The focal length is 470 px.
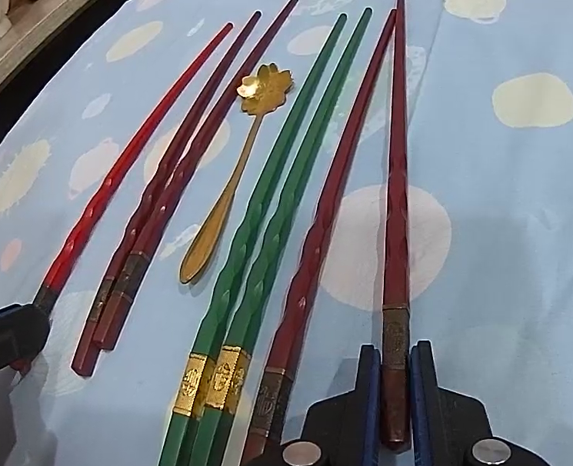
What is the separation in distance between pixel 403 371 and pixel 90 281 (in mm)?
138

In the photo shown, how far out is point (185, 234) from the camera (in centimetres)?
18.7

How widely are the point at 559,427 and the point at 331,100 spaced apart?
0.514 feet

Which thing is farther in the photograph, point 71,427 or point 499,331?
point 71,427

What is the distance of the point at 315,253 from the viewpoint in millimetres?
153

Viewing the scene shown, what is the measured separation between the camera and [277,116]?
0.21 m

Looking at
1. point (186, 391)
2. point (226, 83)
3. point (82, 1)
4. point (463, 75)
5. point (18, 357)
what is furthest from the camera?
point (82, 1)

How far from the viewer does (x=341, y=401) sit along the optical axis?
9.8cm

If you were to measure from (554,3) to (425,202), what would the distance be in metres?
0.15

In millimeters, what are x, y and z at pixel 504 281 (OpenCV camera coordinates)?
(61, 14, 125)

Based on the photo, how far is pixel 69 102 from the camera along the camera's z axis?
0.32 m

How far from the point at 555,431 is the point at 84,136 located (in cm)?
28.6

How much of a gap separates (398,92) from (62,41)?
0.41 m

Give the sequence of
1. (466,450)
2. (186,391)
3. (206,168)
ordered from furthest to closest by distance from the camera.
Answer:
1. (206,168)
2. (186,391)
3. (466,450)

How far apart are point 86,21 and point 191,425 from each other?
0.47 m

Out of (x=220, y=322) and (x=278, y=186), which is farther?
(x=278, y=186)

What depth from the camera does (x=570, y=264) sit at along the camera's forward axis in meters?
0.12

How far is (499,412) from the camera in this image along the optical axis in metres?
0.10

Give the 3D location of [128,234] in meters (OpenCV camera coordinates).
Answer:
(-0.068, 0.000, 0.196)

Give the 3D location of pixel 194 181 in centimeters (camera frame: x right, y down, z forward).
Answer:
(-4.1, -2.2, 20.6)

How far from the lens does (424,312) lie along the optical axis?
0.13 metres

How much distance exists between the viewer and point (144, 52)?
321 millimetres

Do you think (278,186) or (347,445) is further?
(278,186)
